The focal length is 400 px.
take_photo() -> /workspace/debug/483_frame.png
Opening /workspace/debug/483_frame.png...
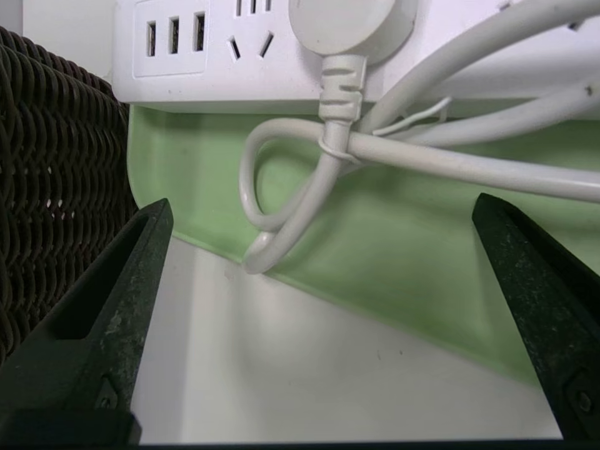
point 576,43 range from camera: 8.2 cm
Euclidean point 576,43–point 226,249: 13.9 cm
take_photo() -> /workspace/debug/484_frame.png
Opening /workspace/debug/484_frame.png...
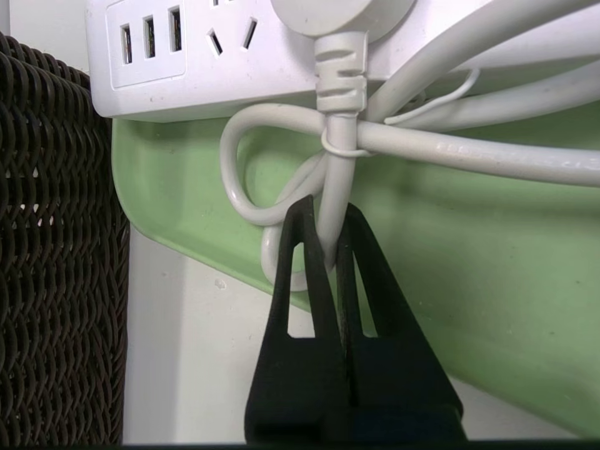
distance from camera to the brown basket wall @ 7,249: 15.5 cm
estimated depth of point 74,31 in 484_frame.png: 22.1 cm
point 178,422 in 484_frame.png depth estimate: 20.9 cm
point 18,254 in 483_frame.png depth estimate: 15.6 cm
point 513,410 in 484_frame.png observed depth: 11.4 cm
